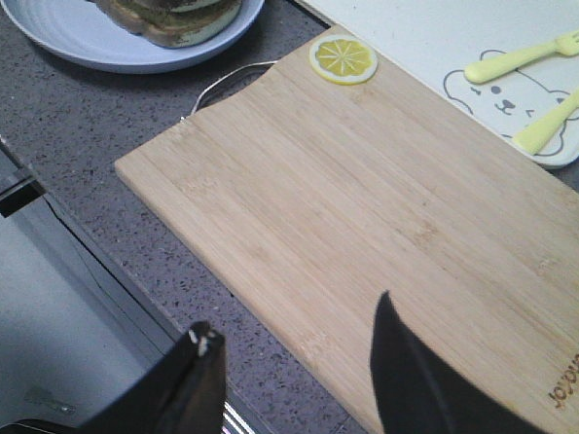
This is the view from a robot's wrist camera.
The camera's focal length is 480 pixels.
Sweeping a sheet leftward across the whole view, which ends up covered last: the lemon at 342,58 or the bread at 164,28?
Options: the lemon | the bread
the bread
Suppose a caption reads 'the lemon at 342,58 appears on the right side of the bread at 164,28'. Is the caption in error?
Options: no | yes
no
